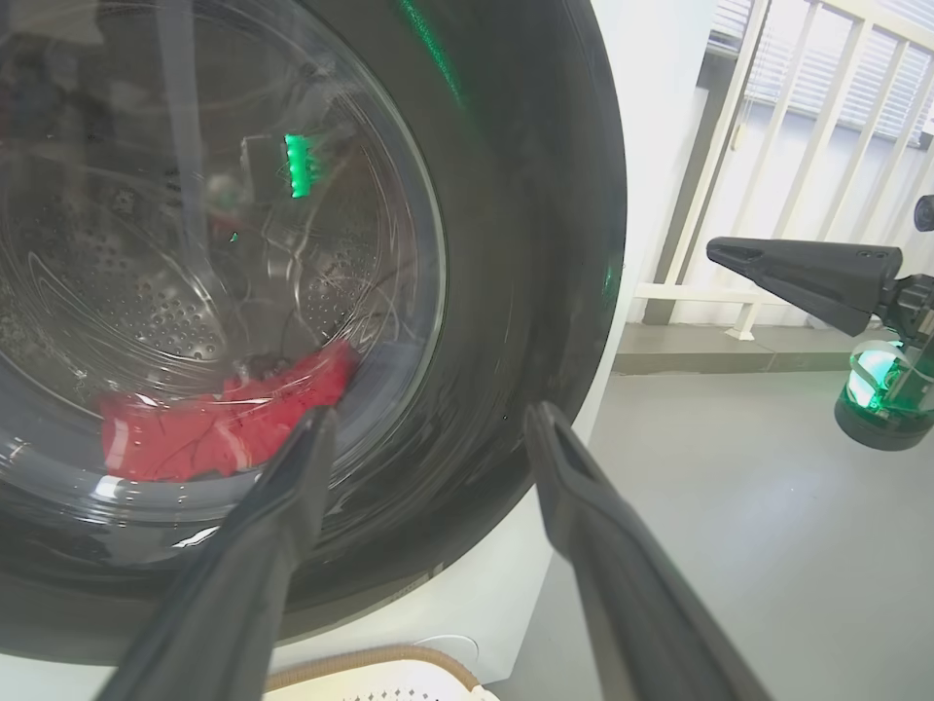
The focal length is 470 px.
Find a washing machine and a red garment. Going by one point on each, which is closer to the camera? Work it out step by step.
Washing machine: pixel (168, 201), depth ≈ 29.4 cm
Red garment: pixel (216, 431), depth ≈ 35.1 cm
Depths: 29.4 < 35.1
Answer: washing machine
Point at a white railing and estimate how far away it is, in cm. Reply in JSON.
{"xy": [878, 225], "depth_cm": 166.9}
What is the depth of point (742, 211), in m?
1.533
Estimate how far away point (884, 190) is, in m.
1.603
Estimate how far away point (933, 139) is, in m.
1.541
